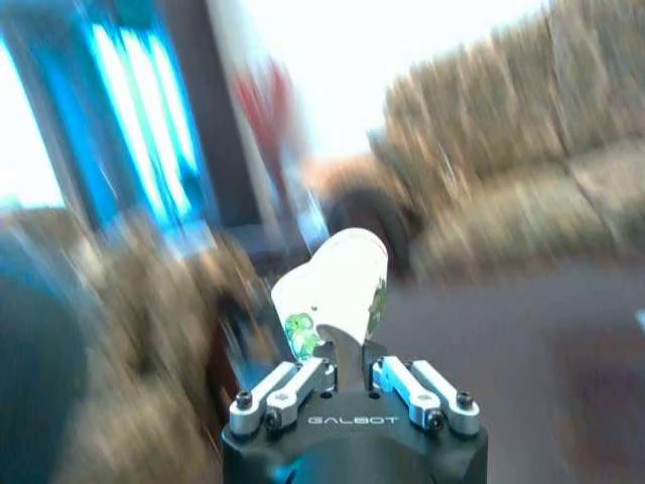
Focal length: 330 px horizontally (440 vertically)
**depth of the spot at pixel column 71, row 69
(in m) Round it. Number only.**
2.6

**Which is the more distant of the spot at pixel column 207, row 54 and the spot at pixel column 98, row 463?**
spot at pixel column 207, row 54

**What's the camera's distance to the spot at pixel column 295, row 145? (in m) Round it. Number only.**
2.1

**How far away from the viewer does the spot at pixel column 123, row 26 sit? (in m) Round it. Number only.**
2.2

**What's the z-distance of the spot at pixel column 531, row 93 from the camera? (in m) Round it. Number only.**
1.3

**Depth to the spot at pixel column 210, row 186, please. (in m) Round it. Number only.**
2.1

